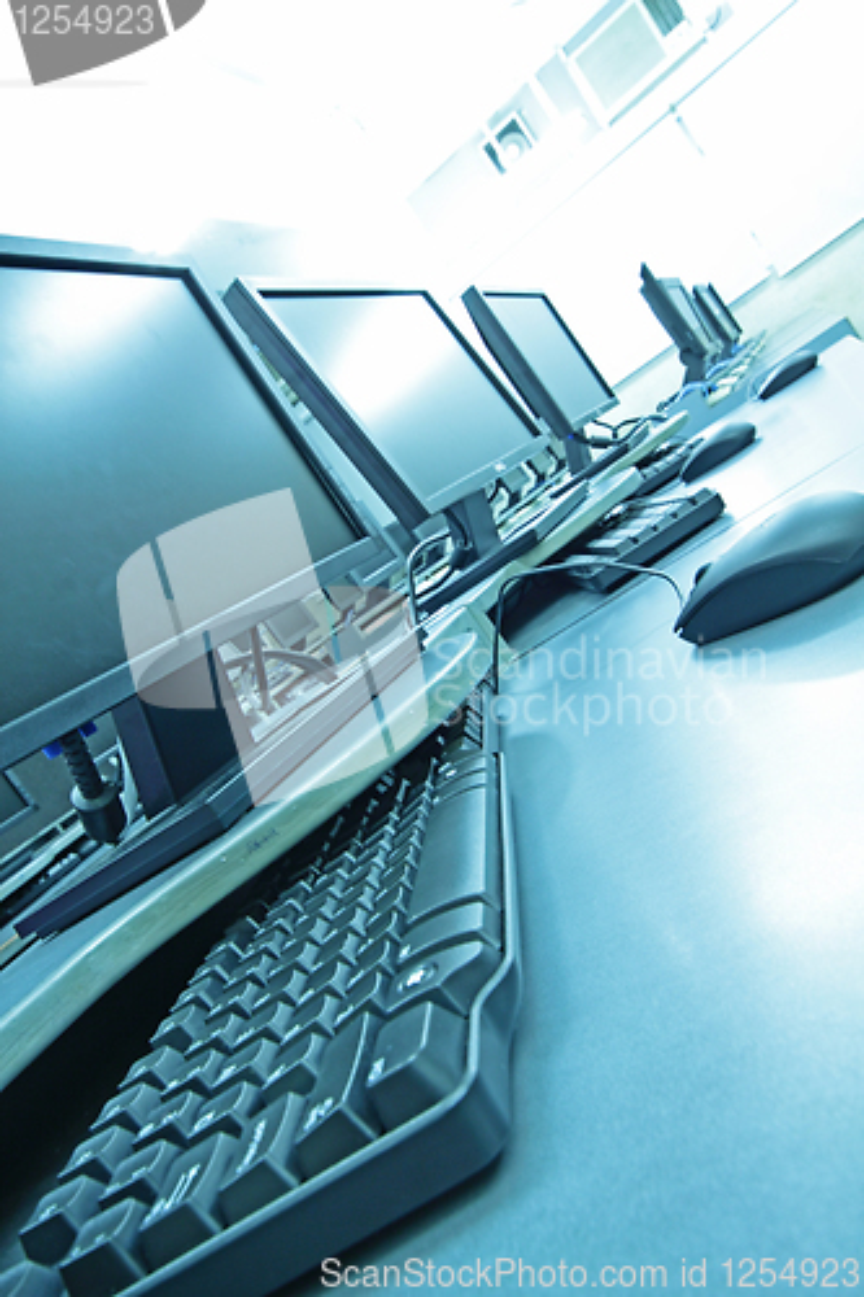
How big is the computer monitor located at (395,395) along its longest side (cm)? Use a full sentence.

In the real world, the longest dimension of the computer monitor located at (395,395) is about 41.1 cm.

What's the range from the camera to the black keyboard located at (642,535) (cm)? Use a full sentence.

The black keyboard located at (642,535) lies at roughly 93.1 cm from the camera.

